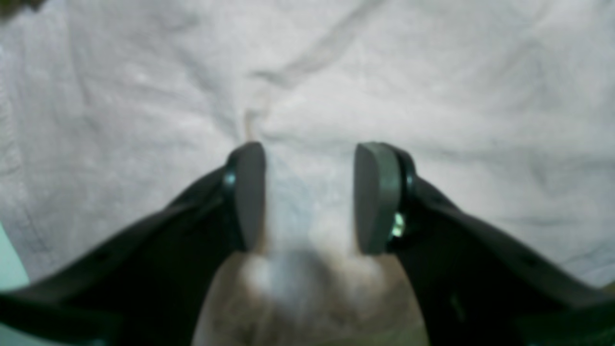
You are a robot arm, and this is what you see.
* **point x=46, y=80 depth from viewpoint:** 11.4 cm
* **point x=430, y=237 camera depth:** 7.9 cm
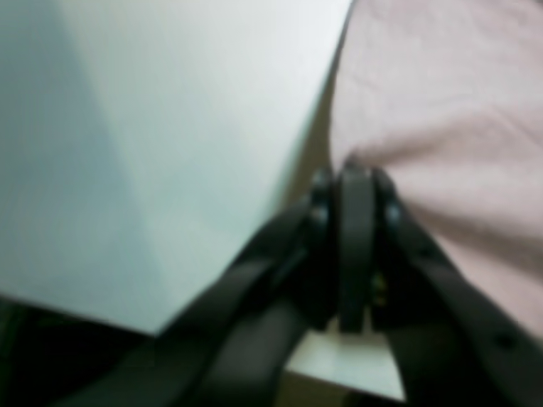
* **point x=66, y=144 depth from viewpoint:** 17.6 cm
* **point x=60, y=233 camera depth:** 17.4 cm
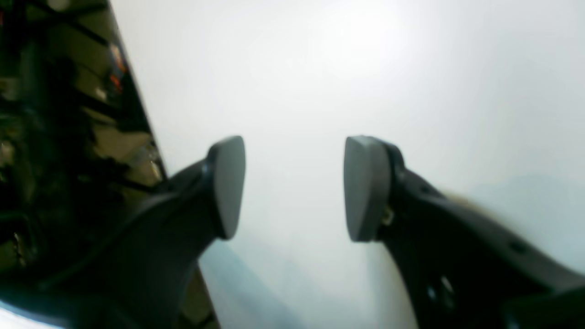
* **point x=544, y=127 depth from viewpoint:** 13.0 cm
* **point x=497, y=36 camera depth:** 13.6 cm
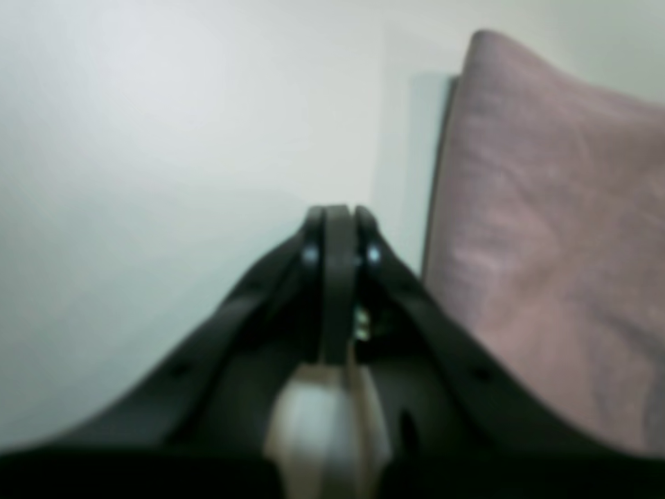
* **point x=659, y=360 depth from viewpoint:** 15.6 cm
* **point x=190, y=81 camera depth:** 9.8 cm
